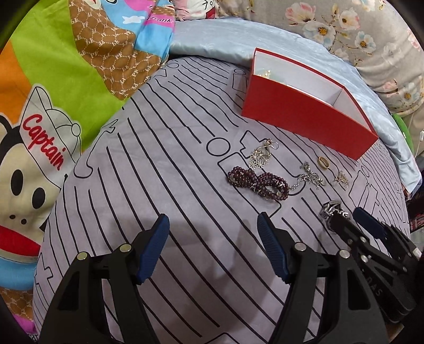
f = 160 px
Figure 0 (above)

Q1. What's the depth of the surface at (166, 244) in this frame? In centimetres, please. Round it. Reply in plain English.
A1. About 12 cm from the camera.

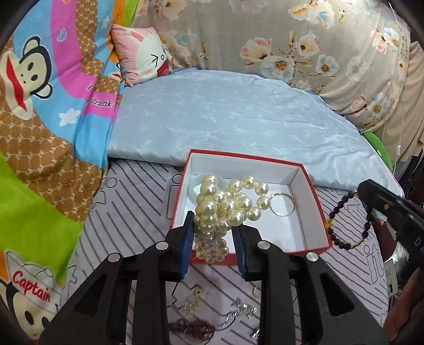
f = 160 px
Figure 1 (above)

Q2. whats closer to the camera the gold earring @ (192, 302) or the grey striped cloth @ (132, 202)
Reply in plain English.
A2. the gold earring

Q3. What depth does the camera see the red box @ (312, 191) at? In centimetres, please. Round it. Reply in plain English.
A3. Its depth is about 25 cm.

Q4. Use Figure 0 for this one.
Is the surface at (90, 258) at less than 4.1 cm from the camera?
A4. no

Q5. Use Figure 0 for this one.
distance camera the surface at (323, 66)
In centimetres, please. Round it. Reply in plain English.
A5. The surface at (323, 66) sits about 40 cm away.

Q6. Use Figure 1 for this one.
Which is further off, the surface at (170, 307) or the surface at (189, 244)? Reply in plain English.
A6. Probably the surface at (170, 307).

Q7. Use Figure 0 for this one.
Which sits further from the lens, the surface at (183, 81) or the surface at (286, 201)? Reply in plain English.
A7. Probably the surface at (183, 81).

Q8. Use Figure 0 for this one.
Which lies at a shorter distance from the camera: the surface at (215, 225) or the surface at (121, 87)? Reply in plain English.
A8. The surface at (215, 225), I think.

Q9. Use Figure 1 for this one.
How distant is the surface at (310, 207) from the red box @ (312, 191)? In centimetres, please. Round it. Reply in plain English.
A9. Somewhere around 3 cm.

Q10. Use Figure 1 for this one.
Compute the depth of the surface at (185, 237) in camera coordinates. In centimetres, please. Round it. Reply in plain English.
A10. Estimated at 9 cm.

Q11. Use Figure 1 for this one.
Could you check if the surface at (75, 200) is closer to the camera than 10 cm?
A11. no

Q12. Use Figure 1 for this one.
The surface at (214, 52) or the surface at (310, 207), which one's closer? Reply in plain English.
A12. Pretty sure it's the surface at (310, 207).

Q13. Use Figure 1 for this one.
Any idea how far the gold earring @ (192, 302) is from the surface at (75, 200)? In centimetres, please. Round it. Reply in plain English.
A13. ~32 cm

